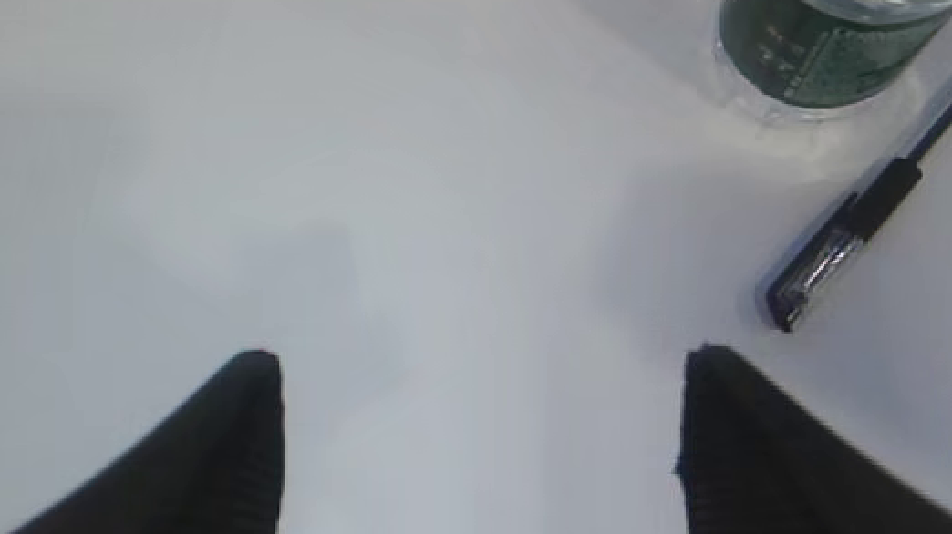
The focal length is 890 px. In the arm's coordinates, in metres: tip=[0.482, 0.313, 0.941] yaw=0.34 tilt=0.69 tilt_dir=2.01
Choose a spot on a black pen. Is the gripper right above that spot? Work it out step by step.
Black pen: at (861, 214)
Going straight down, the gripper lands at: (518, 444)
Error right in the picture ≈ 0.110 m
Error up in the picture ≈ 0.071 m
Picture right, in the arm's axes = (cos(yaw), sin(yaw)) = (cos(0.34), sin(0.34)) = (0.943, 0.333)
Picture up, in the arm's axes = (-sin(yaw), cos(yaw)) = (-0.333, 0.943)
Move = error right × picture right + error up × picture up = 0.110 × (0.943, 0.333) + 0.071 × (-0.333, 0.943) = (0.080, 0.104) m
Goal = tip + move = (0.482, 0.313) + (0.080, 0.104) = (0.562, 0.417) m
Distance to move = √(0.080² + 0.104²) = 0.131 m
Lined up (within 0.02 m)? 0.131 ≥ 0.02, so no
